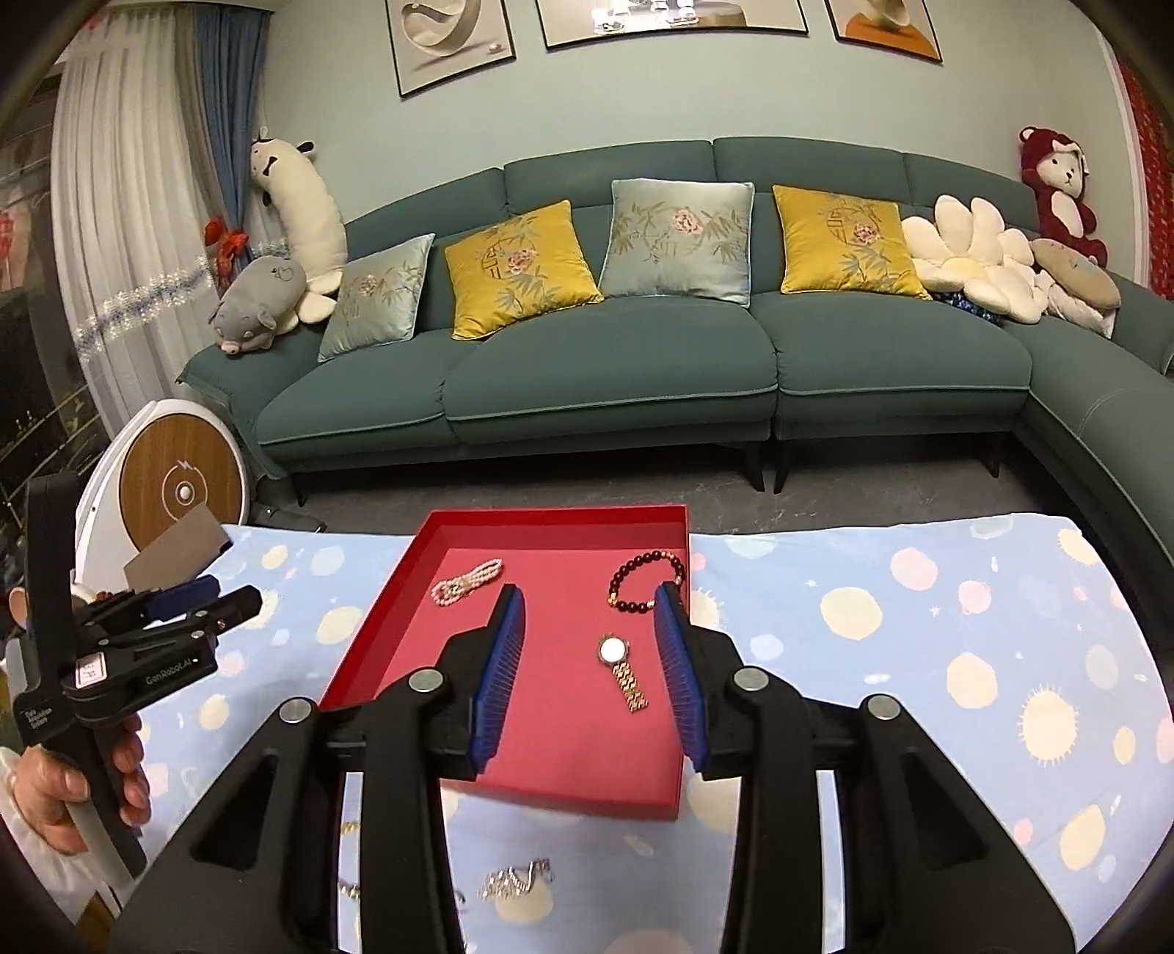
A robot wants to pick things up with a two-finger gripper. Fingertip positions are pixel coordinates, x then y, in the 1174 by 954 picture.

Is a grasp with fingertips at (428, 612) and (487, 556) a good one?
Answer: No

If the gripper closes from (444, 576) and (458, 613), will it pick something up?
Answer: No

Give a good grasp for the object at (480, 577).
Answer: [[459, 571], [484, 600]]

